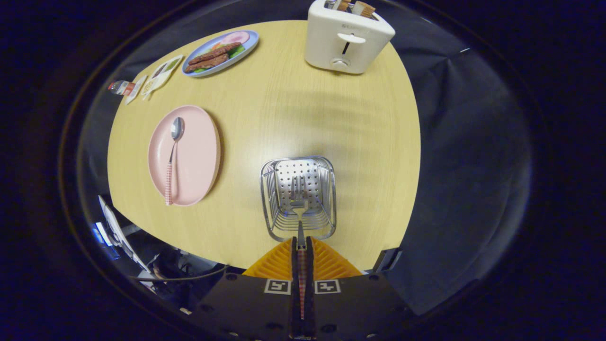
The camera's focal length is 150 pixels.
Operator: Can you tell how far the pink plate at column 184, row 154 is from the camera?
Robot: 0.23m.
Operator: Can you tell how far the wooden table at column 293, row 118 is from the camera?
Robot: 0.24m.
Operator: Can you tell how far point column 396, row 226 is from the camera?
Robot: 0.27m.
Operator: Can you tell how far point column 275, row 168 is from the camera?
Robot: 0.24m.
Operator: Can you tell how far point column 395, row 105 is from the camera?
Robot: 0.25m.
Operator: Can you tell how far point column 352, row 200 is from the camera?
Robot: 0.26m.
